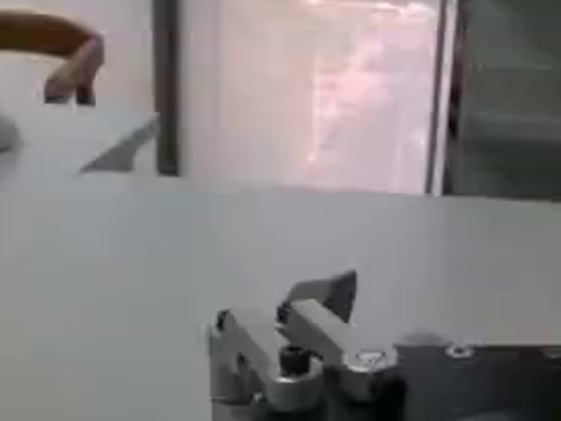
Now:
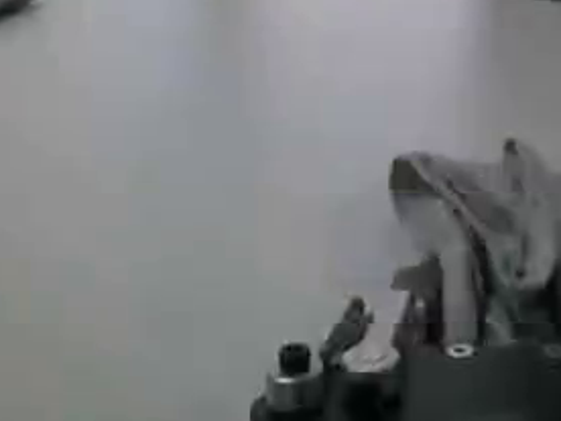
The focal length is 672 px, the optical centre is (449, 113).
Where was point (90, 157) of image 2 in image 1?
out of view
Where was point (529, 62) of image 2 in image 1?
[497, 316]
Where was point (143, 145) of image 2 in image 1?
out of view
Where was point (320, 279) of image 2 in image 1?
out of view
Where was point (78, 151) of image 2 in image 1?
out of view
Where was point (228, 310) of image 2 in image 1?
out of view
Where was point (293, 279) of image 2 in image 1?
out of view
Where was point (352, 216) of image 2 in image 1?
out of view
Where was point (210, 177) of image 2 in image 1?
out of view
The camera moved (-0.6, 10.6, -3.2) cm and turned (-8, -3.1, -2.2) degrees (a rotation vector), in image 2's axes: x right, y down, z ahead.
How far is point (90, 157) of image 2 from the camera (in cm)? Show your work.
Match in image 1: out of view, so can't triangulate
Depth by eye ≈ 27.8 cm
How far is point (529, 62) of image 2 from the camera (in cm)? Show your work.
Match in image 1: (497, 316)
Lens distortion: small
Corrected for the turn = (497, 316) rotated by (8, 3.1, 2.2) degrees = (526, 220)
Shift in y = 220 − 62 = 158 px
Pixels from centre = 220 − 113 = 107 px
Depth = (focal length × move down − pixels from centre × move ahead) ÷ shift = (672 × 10.6 − 107 × (-3.2)) ÷ 158 = (7123.2 − (-342.4)) ÷ 158 = 7465.6 ÷ 158 = 47.3 cm
